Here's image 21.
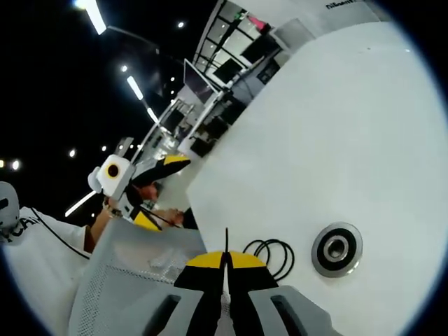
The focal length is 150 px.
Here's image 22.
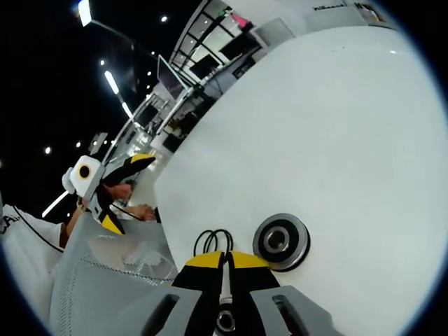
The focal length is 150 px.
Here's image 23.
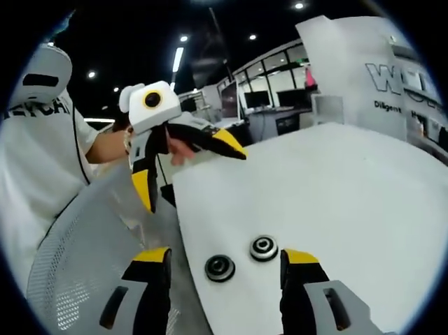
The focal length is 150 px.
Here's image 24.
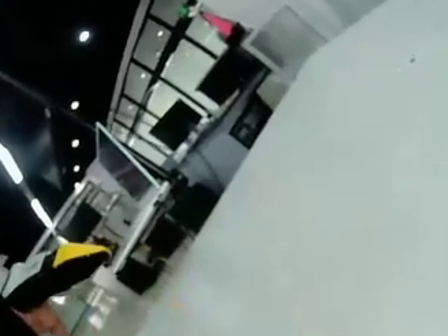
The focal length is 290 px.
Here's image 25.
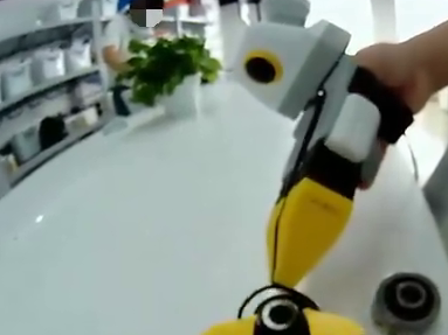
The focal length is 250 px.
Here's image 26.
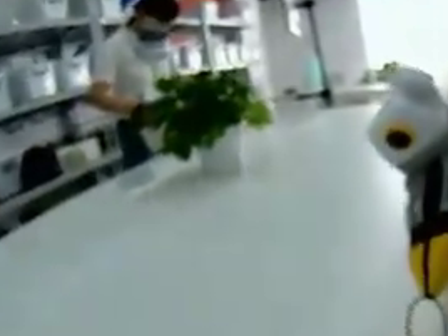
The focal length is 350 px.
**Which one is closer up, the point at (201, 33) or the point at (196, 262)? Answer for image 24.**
The point at (196, 262).

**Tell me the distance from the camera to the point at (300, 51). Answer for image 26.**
190.3 inches.

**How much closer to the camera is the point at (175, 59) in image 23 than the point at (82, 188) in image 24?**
116.1 inches.

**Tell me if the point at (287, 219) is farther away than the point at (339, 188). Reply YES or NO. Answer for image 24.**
YES.

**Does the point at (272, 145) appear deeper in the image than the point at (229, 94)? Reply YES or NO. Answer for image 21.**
NO.

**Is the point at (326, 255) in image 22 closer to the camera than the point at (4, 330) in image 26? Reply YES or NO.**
YES.

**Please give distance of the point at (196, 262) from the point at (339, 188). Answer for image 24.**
11.8 inches.

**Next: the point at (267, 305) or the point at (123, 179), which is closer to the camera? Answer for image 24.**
The point at (267, 305).

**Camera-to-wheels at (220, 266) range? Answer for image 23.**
7.0 inches.

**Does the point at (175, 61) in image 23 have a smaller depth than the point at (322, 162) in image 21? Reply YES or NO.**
NO.

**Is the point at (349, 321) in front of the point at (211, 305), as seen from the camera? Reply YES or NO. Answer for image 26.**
YES.

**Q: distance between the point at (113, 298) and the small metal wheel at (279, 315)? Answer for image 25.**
5.5 inches.

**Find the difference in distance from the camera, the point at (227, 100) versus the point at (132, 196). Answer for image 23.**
20.9 inches.

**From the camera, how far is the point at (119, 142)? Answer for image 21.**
140.5 inches.

